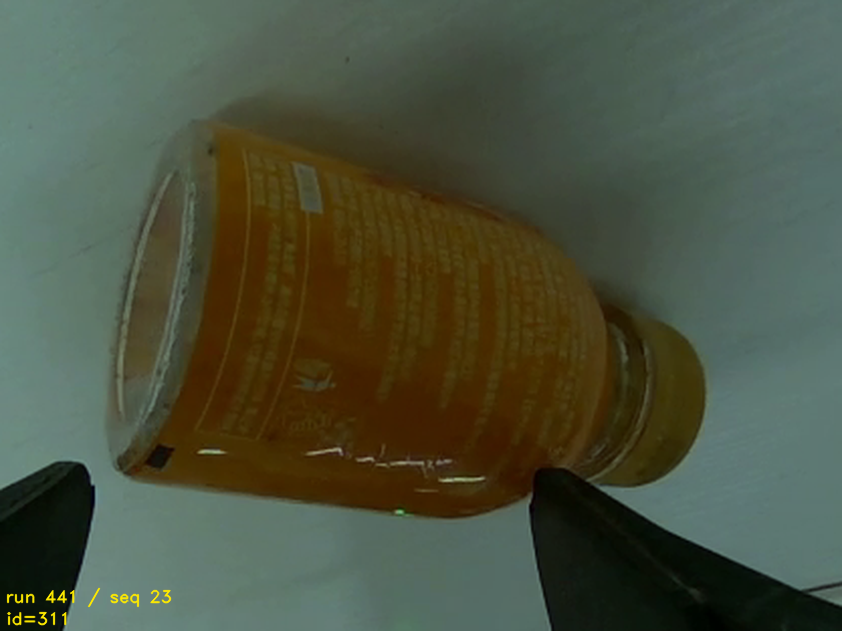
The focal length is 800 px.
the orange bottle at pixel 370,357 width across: 6.1cm.
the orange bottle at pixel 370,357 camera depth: 13.1cm.
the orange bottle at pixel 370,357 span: 12.6cm.
